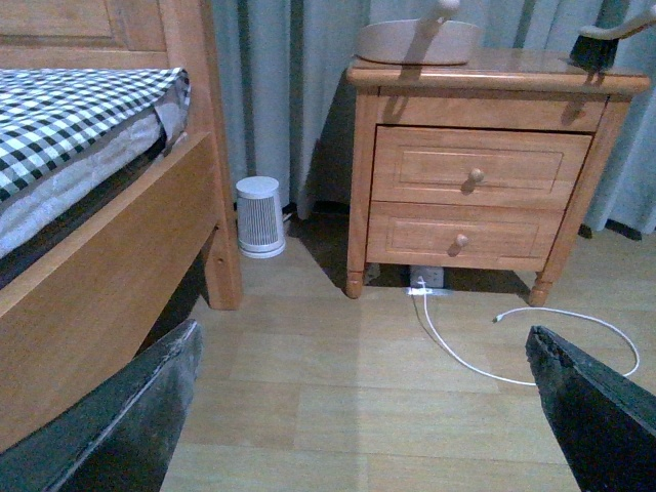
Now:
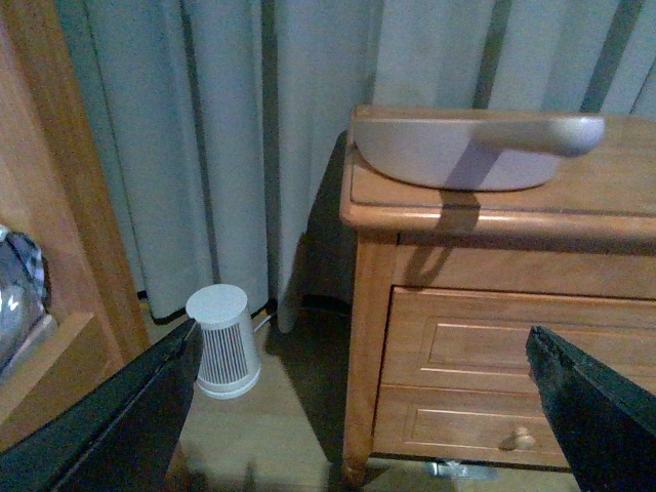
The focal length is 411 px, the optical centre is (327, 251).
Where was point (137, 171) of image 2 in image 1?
hidden
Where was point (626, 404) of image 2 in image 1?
on the gripper
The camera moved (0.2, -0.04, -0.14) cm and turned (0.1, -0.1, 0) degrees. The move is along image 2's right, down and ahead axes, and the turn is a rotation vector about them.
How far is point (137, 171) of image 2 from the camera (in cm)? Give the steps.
Same point in image 1: hidden, so can't triangulate
Depth by eye ≈ 73.1 cm
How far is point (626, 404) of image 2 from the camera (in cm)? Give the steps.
Same point in image 1: it moves with the camera, so can't triangulate
Depth by eye ≈ 7.3 cm
